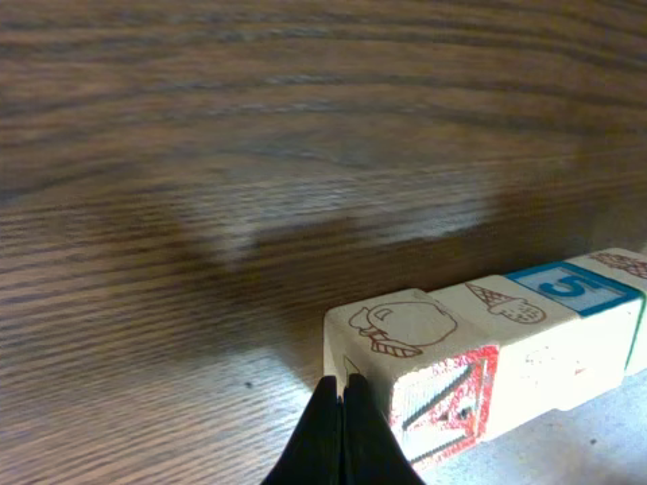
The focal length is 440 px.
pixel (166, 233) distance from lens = 9 cm
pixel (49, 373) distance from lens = 8 cm
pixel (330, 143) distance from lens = 10 cm
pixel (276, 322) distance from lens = 10 cm
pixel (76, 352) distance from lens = 8 cm
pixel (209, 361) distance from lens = 10 cm
